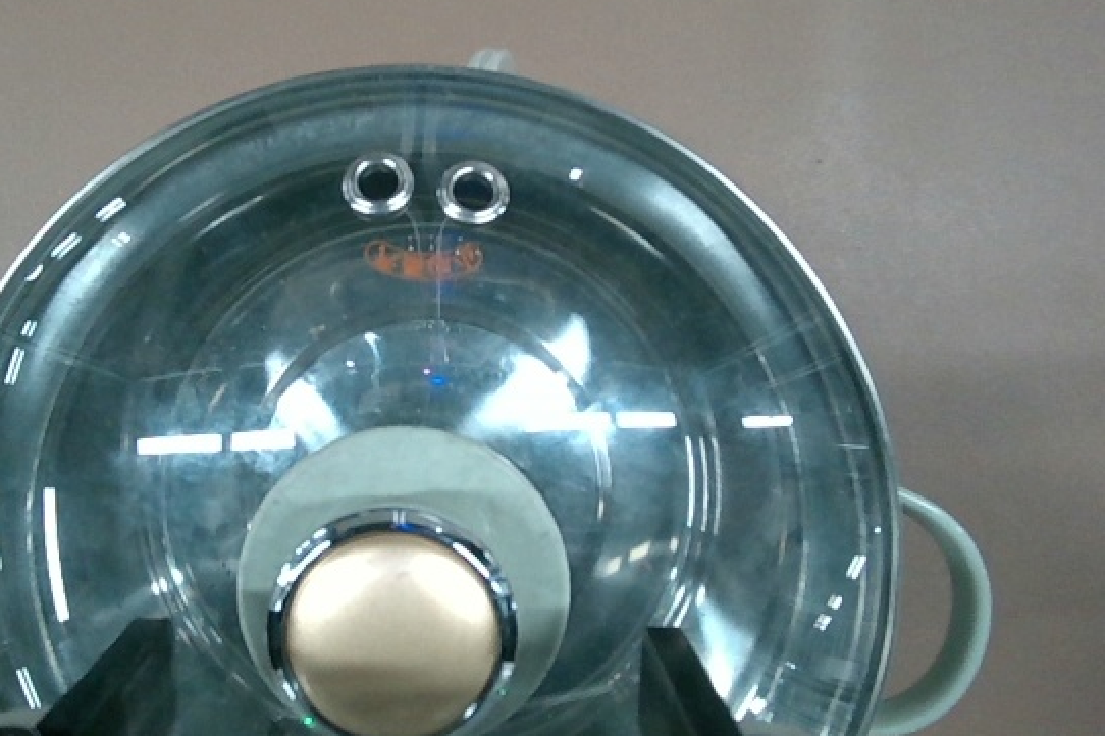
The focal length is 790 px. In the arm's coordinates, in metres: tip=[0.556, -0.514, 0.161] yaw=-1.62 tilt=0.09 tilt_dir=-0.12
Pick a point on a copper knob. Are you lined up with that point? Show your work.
Copper knob: pixel (392, 631)
Going straight down, the gripper lands at: (409, 668)
Error right in the picture ≈ -0.001 m
Error up in the picture ≈ 0.017 m
Picture right, in the arm's axes = (cos(yaw), sin(yaw)) = (cos(-1.62), sin(-1.62)) = (-0.049, -0.999)
Picture up, in the arm's axes = (-sin(yaw), cos(yaw)) = (0.999, -0.049)
Move = error right × picture right + error up × picture up = -0.001 × (-0.049, -0.999) + 0.017 × (0.999, -0.049) = (0.017, 0.000) m
Target = tip + move = (0.556, -0.514) + (0.017, 0.000) = (0.573, -0.514) m
Length of the move = √(0.017² + 0.000²) = 0.017 m
Lined up (within 0.02 m)? 0.017 < 0.02, so yes
